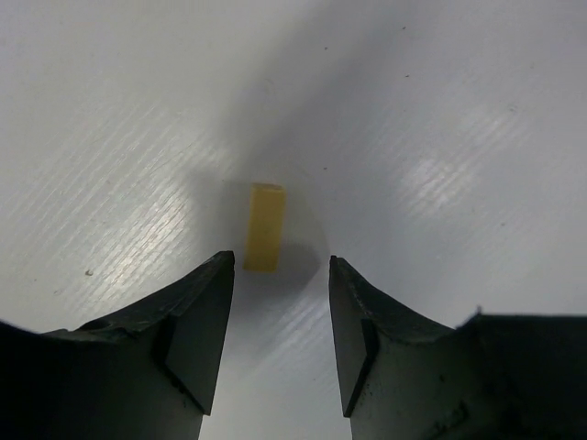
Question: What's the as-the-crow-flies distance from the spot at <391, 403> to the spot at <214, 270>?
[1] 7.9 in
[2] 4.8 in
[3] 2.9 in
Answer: 3

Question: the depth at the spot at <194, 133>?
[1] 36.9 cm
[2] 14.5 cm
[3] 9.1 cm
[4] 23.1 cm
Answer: 2

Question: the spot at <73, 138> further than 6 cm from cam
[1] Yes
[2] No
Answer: 1

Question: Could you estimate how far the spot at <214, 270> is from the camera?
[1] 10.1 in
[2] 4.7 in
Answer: 2

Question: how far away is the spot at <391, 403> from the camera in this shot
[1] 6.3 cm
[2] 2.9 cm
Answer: 1

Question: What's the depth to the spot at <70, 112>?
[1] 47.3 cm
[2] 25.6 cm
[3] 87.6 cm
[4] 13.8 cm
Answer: 4

